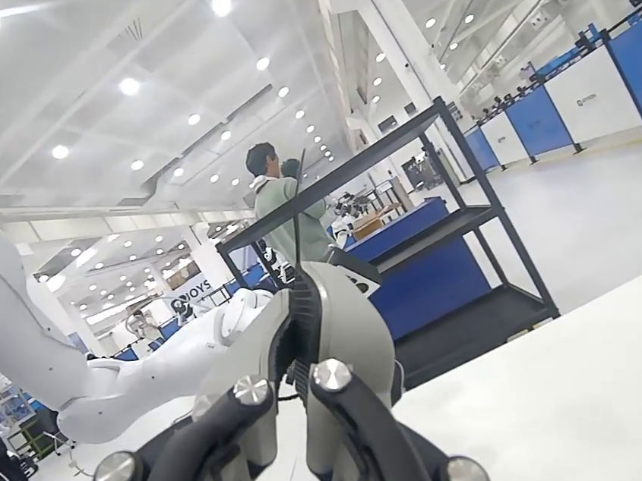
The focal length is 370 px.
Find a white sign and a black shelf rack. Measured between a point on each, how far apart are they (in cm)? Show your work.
White sign: pixel (592, 99), depth ≈ 376.4 cm
Black shelf rack: pixel (507, 310), depth ≈ 123.8 cm
Gap across the image ≈ 328.6 cm
Depth gap = 376.4 - 123.8 = 252.6 cm
Distance = sqrt(gap across the image^2 + depth gap^2) = sqrt(328.6^2 + 252.6^2) = 414.5 cm
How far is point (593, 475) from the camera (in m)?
0.29
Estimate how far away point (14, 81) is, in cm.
328.9
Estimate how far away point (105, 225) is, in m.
5.70
